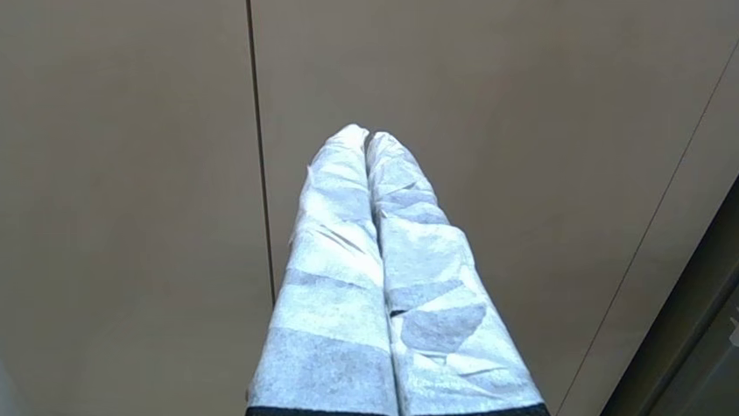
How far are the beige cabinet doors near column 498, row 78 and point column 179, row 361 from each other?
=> Straight line: 62 centimetres.
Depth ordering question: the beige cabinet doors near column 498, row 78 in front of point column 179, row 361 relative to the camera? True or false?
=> True
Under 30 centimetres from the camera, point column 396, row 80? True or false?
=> False
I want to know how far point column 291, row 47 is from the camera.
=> About 51 centimetres from the camera.
